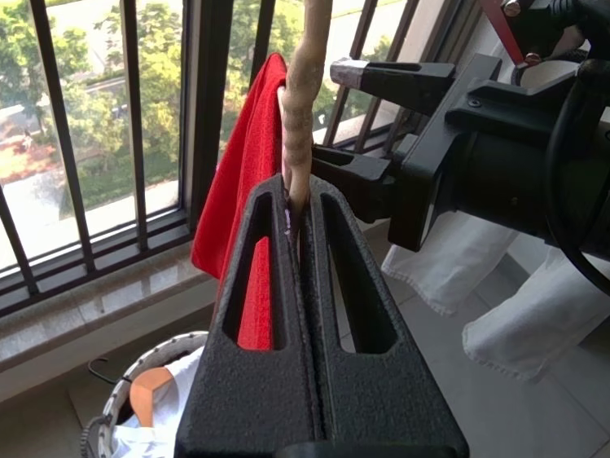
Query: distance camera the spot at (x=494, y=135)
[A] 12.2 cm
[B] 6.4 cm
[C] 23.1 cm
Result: C
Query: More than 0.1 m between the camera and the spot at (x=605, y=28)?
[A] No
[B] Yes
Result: B
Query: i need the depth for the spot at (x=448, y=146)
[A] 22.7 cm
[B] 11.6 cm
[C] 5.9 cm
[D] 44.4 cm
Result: A
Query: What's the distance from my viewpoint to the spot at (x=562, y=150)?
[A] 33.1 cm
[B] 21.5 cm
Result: B
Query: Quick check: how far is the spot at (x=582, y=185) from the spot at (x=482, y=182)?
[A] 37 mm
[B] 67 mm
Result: A
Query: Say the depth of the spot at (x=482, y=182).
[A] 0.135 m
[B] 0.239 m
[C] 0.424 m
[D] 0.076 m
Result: B
